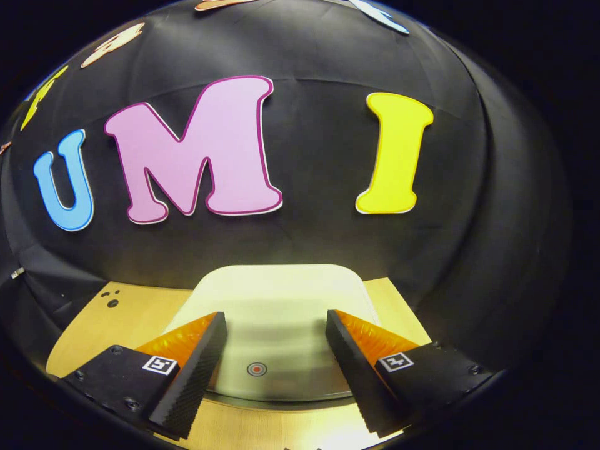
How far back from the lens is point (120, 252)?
Close to 41.0 centimetres.

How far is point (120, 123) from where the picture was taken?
22.4 centimetres from the camera.

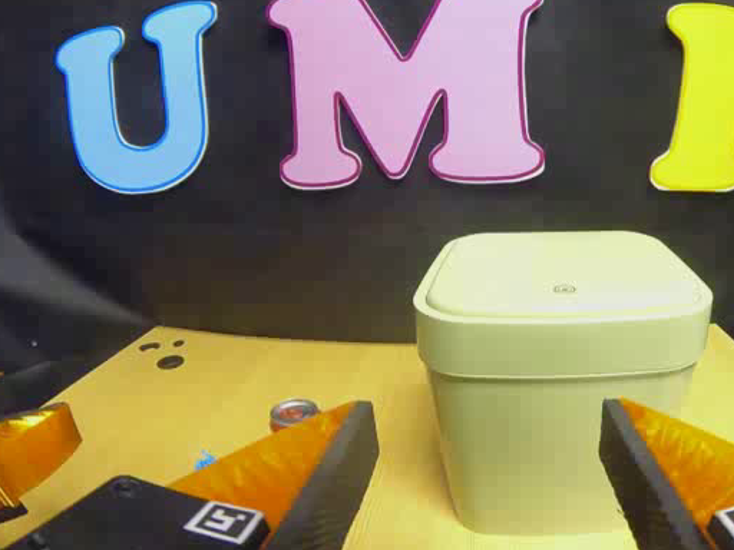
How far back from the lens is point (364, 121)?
Close to 55.4 centimetres.

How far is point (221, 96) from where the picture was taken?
57.8 centimetres from the camera.

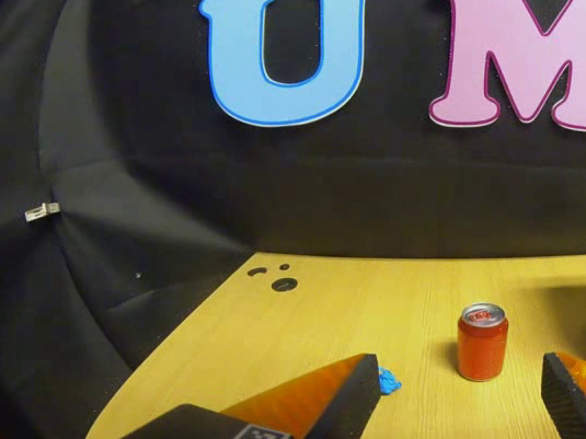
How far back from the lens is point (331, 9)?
Close to 48.9 centimetres.

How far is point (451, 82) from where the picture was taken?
47.5 centimetres from the camera.

